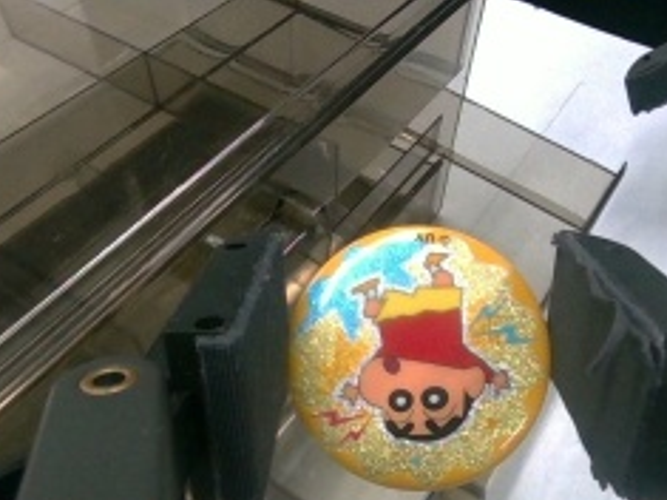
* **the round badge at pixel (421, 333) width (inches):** 1.6
